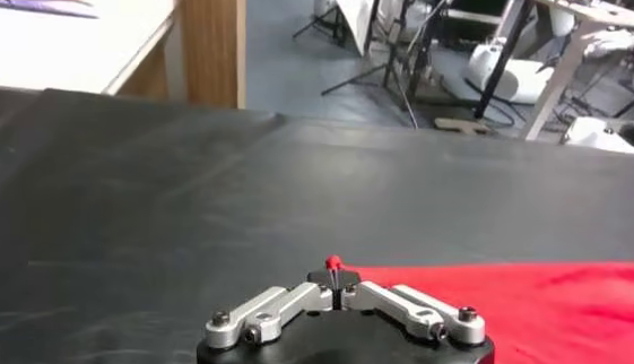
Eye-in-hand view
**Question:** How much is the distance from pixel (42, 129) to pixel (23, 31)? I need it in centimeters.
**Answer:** My estimate is 26.3 centimeters.

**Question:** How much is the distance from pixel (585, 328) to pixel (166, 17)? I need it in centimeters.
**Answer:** My estimate is 71.6 centimeters.

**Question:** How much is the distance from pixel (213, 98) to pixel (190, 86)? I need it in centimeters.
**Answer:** My estimate is 9.3 centimeters.

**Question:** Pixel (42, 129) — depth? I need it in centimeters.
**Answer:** About 31.3 centimeters.

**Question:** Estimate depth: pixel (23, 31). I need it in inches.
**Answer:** Pixel (23, 31) sits about 18.7 inches away.

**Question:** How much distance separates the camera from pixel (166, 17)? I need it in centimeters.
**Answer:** Close to 65.3 centimeters.

